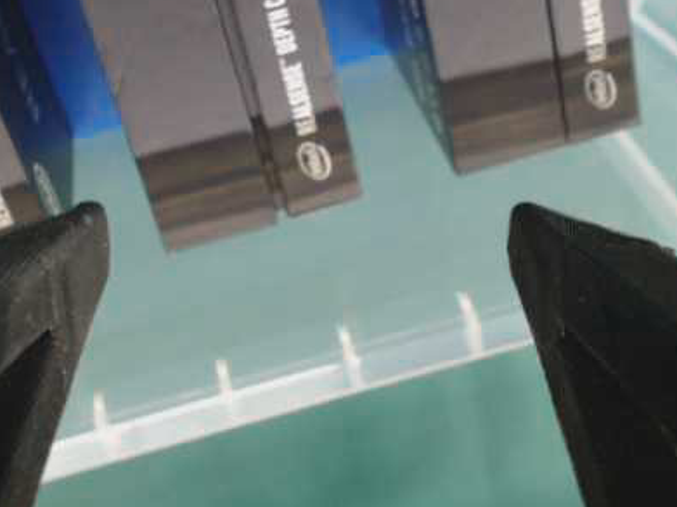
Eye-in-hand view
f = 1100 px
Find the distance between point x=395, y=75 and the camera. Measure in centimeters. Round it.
About 36 cm

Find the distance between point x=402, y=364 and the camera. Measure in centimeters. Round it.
About 26 cm

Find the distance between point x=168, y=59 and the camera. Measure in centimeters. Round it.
About 26 cm

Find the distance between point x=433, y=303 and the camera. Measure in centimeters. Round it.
About 27 cm

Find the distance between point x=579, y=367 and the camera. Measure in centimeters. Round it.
About 14 cm

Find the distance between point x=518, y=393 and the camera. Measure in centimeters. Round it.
About 50 cm

